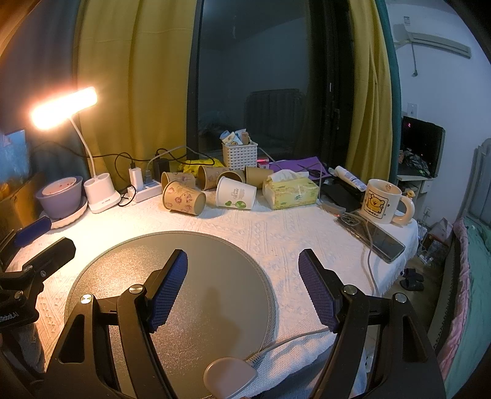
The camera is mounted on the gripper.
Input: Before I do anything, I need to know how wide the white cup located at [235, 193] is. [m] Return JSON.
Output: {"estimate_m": 0.087}
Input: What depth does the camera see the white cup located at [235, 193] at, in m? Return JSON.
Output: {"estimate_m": 0.416}
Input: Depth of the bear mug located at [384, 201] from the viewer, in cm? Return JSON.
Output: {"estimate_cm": 34.8}
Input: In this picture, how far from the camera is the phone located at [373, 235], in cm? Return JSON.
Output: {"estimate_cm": 32.1}
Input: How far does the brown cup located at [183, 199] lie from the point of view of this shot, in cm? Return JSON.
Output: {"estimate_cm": 39.4}
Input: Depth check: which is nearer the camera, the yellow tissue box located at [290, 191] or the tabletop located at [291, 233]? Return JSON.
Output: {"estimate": "tabletop"}
